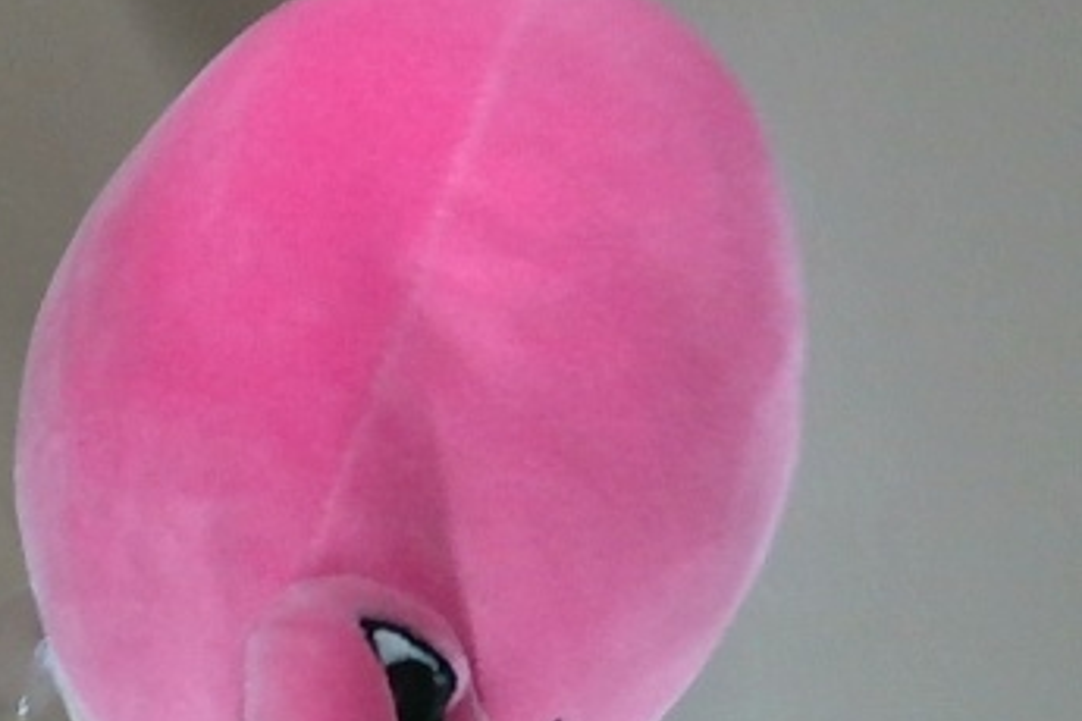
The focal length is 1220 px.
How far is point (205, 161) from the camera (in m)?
0.207
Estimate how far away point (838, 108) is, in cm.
39.6
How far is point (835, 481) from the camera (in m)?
0.477
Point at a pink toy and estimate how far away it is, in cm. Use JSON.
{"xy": [415, 358], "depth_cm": 17.9}
